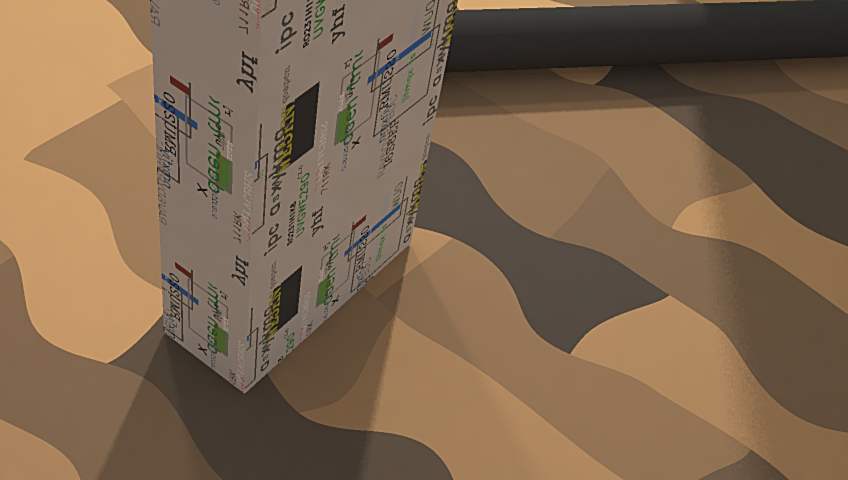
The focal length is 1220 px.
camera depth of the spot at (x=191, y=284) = 37.0 centimetres
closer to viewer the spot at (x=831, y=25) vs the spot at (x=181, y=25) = the spot at (x=181, y=25)
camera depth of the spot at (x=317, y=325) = 41.0 centimetres
